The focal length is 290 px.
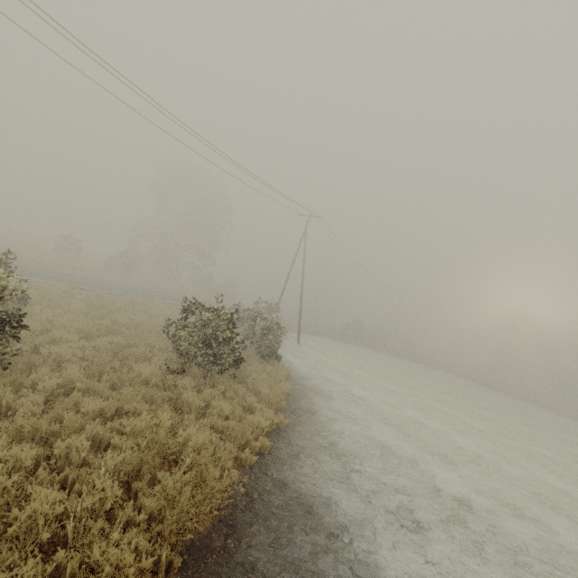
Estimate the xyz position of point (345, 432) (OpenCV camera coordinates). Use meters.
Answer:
(1.95, 4.94, 9.98)

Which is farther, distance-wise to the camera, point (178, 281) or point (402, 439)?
point (178, 281)

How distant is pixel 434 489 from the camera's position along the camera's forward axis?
8.17m

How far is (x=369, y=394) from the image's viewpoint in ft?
54.9

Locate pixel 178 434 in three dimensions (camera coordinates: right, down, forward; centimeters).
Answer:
(-223, 294, 583)

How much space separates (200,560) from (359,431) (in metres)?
7.70

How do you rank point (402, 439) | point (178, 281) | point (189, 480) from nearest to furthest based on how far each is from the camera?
point (189, 480), point (402, 439), point (178, 281)

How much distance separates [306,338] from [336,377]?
49.9ft

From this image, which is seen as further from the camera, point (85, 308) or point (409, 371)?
point (409, 371)

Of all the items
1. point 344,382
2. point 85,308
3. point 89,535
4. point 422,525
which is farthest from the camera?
point 344,382

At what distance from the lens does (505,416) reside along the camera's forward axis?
2361 cm

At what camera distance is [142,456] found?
478cm

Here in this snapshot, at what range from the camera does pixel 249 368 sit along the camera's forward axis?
1252cm

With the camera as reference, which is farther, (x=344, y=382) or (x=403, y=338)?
(x=403, y=338)

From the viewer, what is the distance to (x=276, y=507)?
17.8 feet

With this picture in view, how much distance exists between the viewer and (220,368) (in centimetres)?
1042

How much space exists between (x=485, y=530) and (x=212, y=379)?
8435mm

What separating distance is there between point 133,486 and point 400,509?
5805 mm

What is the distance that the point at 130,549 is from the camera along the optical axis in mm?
3346
